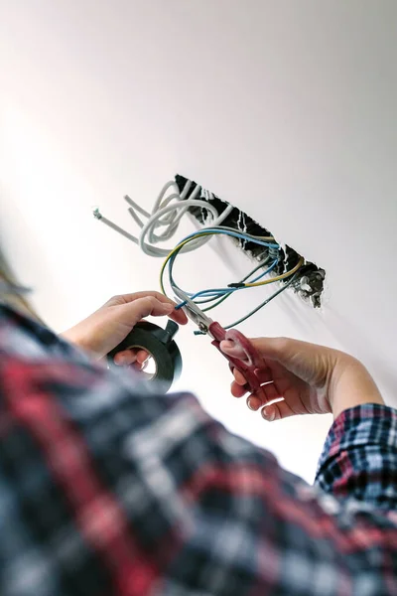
1. the roll of insulating tape at [155, 350], width
about 7.5 centimetres
